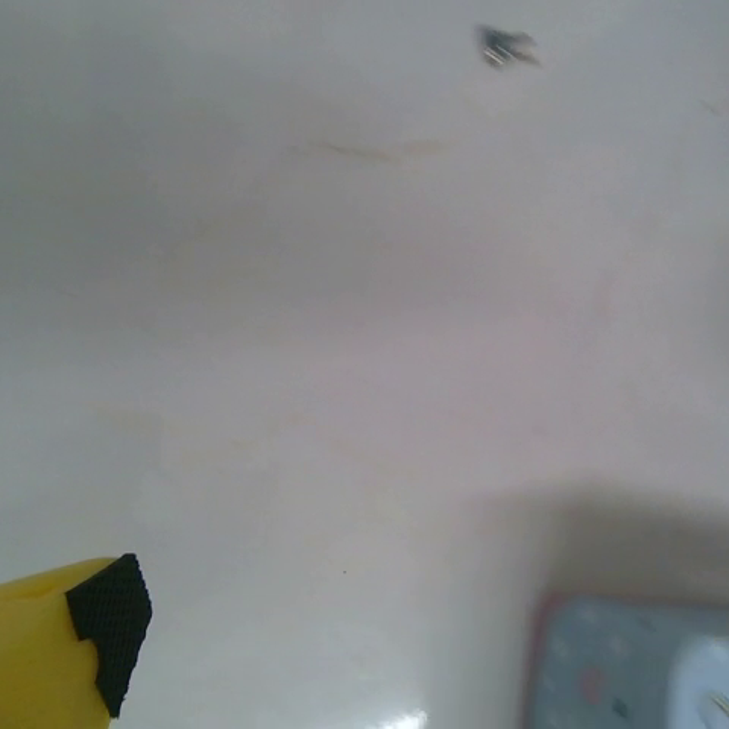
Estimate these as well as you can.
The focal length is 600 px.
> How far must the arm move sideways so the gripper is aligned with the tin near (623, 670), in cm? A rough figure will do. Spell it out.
Right seven centimetres
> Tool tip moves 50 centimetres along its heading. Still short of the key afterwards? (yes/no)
No
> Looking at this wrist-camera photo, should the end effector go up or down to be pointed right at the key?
Up
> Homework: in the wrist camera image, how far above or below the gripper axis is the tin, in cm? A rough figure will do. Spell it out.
Down twelve centimetres
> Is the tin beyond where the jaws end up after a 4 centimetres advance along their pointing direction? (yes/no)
Yes
